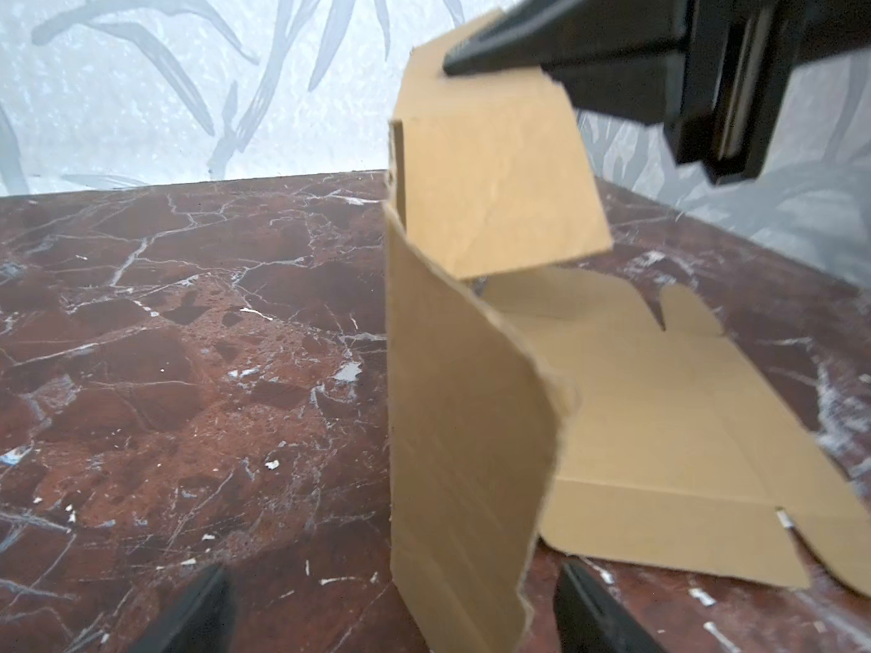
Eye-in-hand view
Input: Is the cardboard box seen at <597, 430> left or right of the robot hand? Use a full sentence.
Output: To grasp the cardboard box seen at <597, 430>, the jaws have to slide right.
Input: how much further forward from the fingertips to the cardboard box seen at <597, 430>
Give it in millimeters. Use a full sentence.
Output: The fingertips would come level with the cardboard box seen at <597, 430> after a forward move of 139 mm.
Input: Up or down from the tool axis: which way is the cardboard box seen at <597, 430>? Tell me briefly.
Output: Move the gripper down.
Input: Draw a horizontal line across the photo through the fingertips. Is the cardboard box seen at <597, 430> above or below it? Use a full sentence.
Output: In the photo, the cardboard box seen at <597, 430> is above the fingertips.
